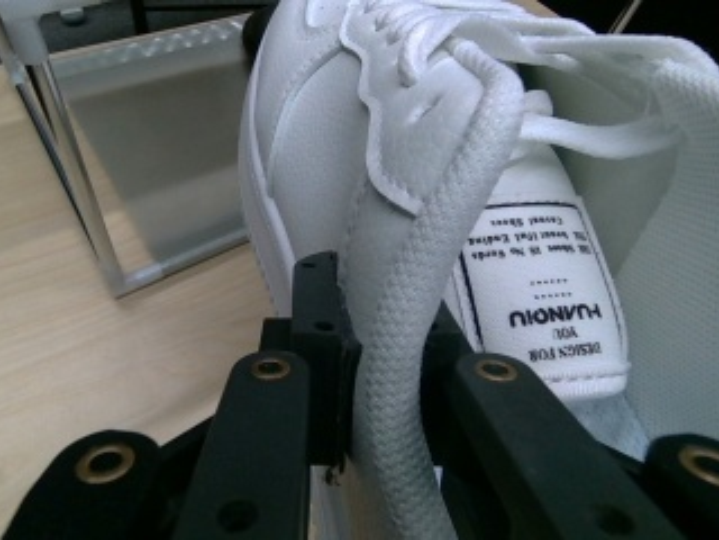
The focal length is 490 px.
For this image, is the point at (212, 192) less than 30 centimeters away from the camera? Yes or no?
No
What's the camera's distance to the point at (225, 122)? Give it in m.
0.42 meters
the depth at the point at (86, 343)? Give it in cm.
29 centimeters
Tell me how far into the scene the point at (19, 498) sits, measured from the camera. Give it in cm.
24 centimeters
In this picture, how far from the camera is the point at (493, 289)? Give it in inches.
4 inches
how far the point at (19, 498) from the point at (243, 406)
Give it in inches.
10 inches
